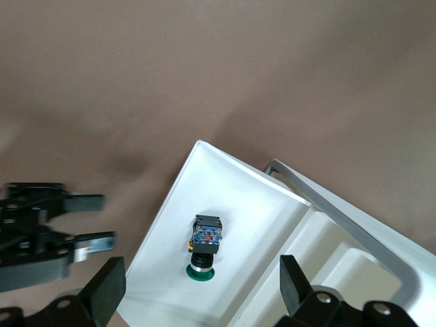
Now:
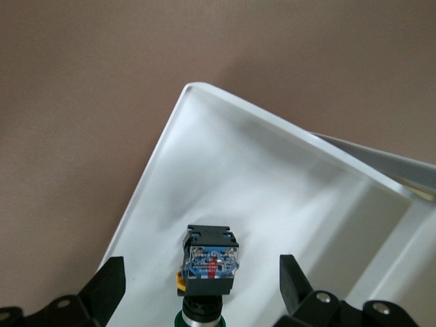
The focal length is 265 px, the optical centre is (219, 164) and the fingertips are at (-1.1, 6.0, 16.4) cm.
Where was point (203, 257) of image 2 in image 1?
[202, 231]
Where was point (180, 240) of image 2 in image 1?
[191, 223]
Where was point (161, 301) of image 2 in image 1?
[179, 259]
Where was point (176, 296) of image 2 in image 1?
[187, 253]
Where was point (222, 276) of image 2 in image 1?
[213, 243]
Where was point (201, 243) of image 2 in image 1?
[202, 224]
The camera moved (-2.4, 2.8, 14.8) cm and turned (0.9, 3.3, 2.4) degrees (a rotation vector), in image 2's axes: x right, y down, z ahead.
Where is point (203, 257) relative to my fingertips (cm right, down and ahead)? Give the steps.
In image 1: (202, 231)
Lens distortion: small
Without the rotation = (202, 231) rotated by (-0.9, -3.3, -2.4) degrees = (189, 237)
Parallax in y = 237 - 257 = -20 px
Pixels from centre = 237 - 164 = 73 px
Depth = (focal length * move down - pixels from centre * move ahead) / parallax = (265 * 2.8 - 73 * 14.8) / (-20) = (742 - 1080.4) / (-20) = -338.4 / (-20) = 16.9 cm
Right of the camera = (x - centre x) * depth / focal length = (203 - 219) * 16.9 / 265 = -1.0 cm
Down from the camera = (y - centre y) * depth / focal length = (257 - 164) * 16.9 / 265 = 5.9 cm
Offset = (right, down, depth) - fingertips = (-1.0, 5.9, 16.9) - (-1.1, 6.0, 16.4) = (0.1, -0.1, 0.5) cm
Would the fingertips close on that exact spot? maybe
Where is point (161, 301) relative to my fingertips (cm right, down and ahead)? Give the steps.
In image 1: (179, 259)
Lens distortion: small
Without the rotation = (179, 259) rotated by (-0.9, -3.3, -2.4) degrees = (167, 267)
Parallax in y = 267 - 301 = -34 px
Pixels from centre = 267 - 164 = 103 px
Depth = (focal length * move down - pixels from centre * move ahead) / parallax = (265 * 2.8 - 103 * 14.8) / (-34) = (742 - 1524.4) / (-34) = -782.4 / (-34) = 23.0 cm
Right of the camera ~ -5.1 cm
Down from the camera ~ 12.1 cm
Offset = (right, down, depth) - fingertips = (-5.1, 12.1, 23.0) - (-1.1, 6.0, 16.4) = (-4.0, 6.1, 6.6) cm
Would the fingertips close on that exact spot? no
